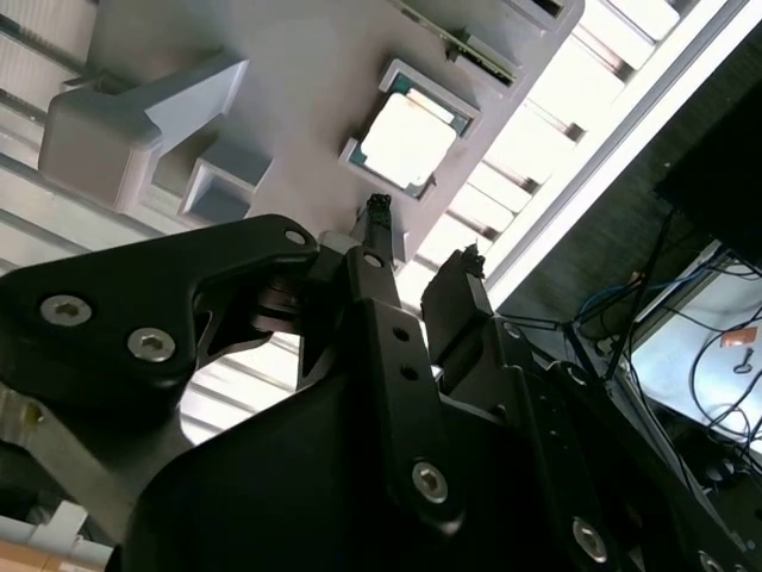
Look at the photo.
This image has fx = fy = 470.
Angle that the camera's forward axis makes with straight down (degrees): 34 degrees
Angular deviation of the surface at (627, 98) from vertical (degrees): 90 degrees
